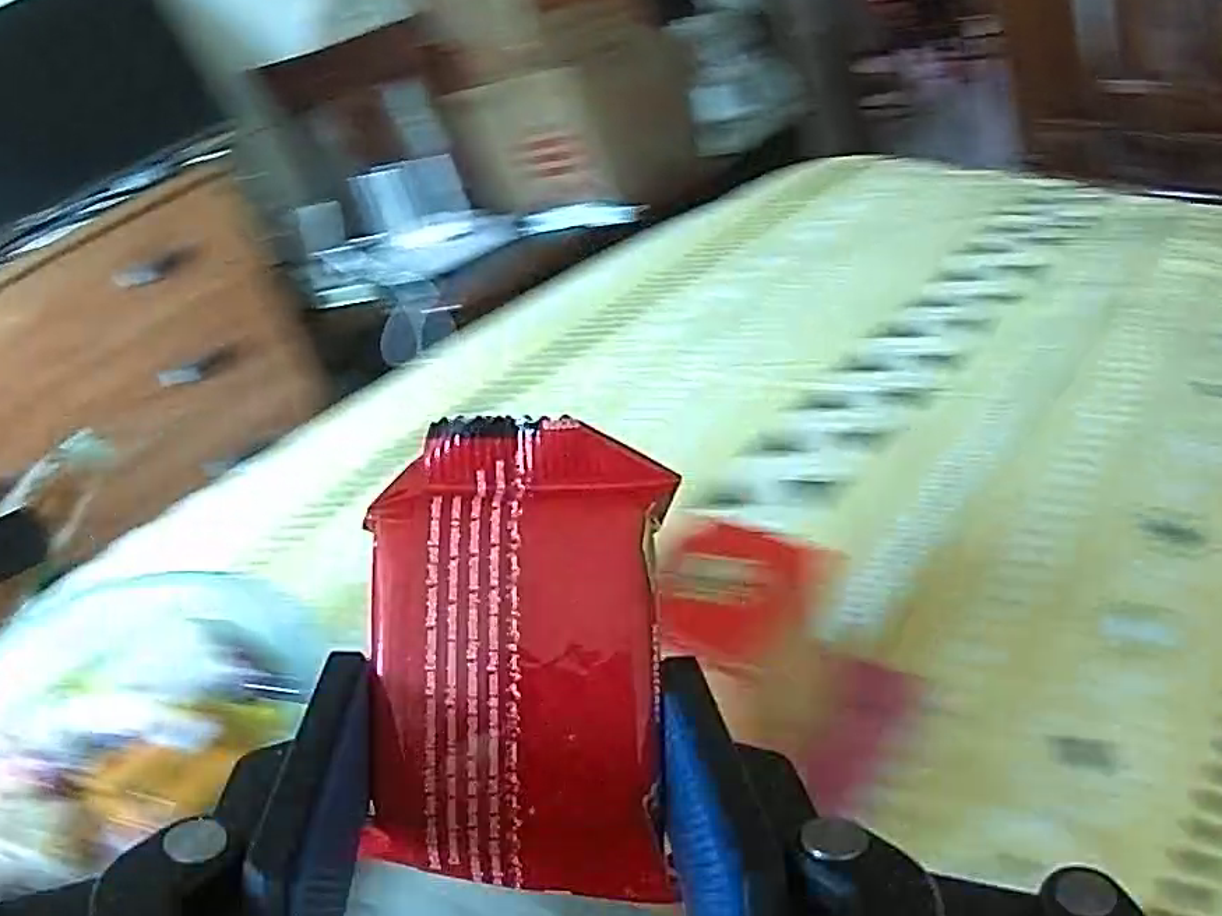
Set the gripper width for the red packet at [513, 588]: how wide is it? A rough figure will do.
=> About 4cm.
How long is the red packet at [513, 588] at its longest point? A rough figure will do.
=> About 6cm.
